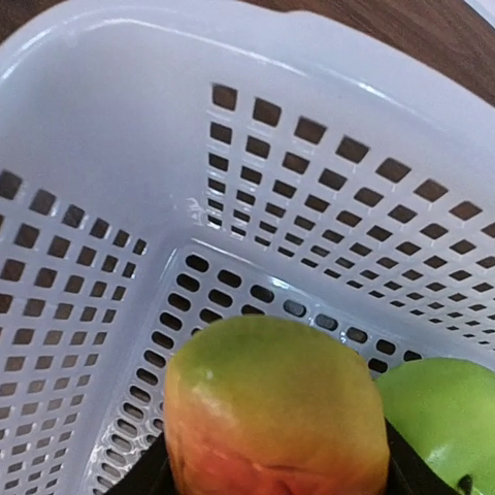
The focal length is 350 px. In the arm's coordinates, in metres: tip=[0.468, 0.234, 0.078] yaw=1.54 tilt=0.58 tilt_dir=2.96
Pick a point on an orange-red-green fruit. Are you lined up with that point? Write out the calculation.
Orange-red-green fruit: at (268, 392)
Where the gripper would land: (278, 432)
Gap right in the picture ≈ -0.005 m
Gap up in the picture ≈ 0.022 m
Picture right, in the arm's axes = (cos(yaw), sin(yaw)) = (cos(1.54), sin(1.54)) = (0.031, 1.000)
Picture up, in the arm's axes = (-sin(yaw), cos(yaw)) = (-1.000, 0.031)
Move = gap right * picture right + gap up * picture up = -0.005 * (0.031, 1.000) + 0.022 * (-1.000, 0.031) = (-0.022, -0.004) m
Target = tip + move = (0.468, 0.234) + (-0.022, -0.004) = (0.446, 0.230) m
Distance to move = sqrt((-0.022)^2 + (-0.004)^2) = 0.022 m
Lined up (within 0.02 m)? 0.022 >= 0.02, so no
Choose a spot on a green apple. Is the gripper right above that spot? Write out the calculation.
Green apple: at (454, 423)
Where the gripper would land: (278, 432)
Gap right in the picture ≈ 0.054 m
Gap up in the picture ≈ -0.002 m
Picture right, in the arm's axes = (cos(yaw), sin(yaw)) = (cos(1.54), sin(1.54)) = (0.031, 1.000)
Picture up, in the arm's axes = (-sin(yaw), cos(yaw)) = (-1.000, 0.031)
Move = gap right * picture right + gap up * picture up = 0.054 * (0.031, 1.000) + (-0.002) * (-1.000, 0.031) = (0.004, 0.054) m
Target = tip + move = (0.468, 0.234) + (0.004, 0.054) = (0.472, 0.288) m
Distance to move = sqrt(0.004^2 + 0.054^2) = 0.054 m
Lined up (within 0.02 m)? 0.054 >= 0.02, so no
